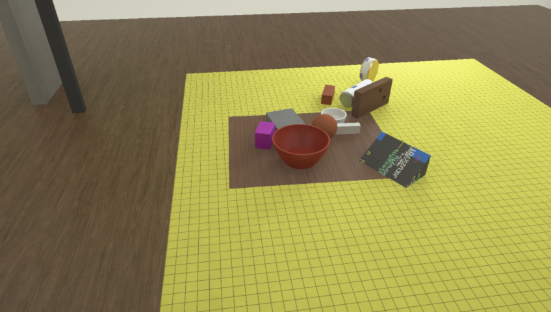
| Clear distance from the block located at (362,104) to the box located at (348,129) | 6.9 centimetres |
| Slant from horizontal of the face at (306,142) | 60 deg |
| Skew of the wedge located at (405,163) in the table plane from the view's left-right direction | 50 deg |
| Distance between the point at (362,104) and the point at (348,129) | 11.7 centimetres |
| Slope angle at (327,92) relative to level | 2 deg |
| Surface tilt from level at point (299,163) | 63 deg |
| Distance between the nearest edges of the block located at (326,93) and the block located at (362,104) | 8.7 centimetres |
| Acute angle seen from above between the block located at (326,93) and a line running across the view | 75 deg |
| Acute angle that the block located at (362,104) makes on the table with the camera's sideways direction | 42 deg |
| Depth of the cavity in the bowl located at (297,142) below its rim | 5.5 centimetres |
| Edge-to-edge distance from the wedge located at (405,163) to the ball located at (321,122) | 10.1 centimetres |
